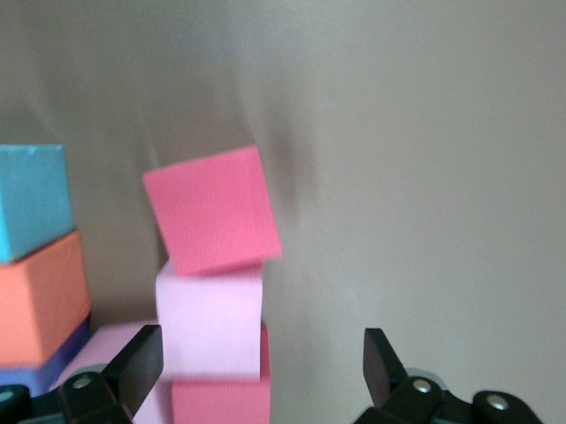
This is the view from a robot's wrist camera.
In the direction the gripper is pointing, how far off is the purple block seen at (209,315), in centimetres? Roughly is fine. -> ~2 centimetres
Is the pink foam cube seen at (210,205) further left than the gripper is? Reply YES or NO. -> YES
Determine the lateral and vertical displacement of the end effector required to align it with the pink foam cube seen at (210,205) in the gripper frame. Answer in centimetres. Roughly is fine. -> Left by 3 centimetres; up by 7 centimetres
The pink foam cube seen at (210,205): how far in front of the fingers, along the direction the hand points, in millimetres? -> ~14 millimetres
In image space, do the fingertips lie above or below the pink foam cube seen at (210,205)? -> Below
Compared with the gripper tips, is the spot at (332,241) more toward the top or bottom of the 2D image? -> Top
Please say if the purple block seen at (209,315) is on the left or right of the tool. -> Left
